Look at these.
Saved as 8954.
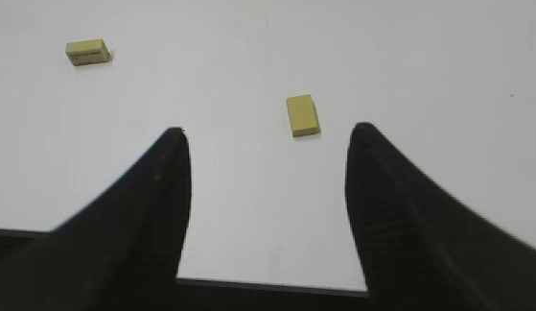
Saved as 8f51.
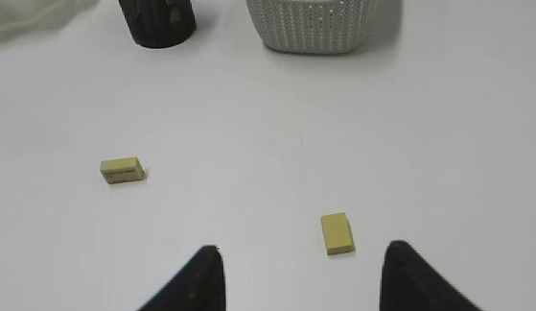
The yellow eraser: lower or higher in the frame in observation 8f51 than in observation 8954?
Lower.

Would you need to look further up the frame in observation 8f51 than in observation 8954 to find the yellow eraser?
No.

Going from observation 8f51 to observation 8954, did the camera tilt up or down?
Down.

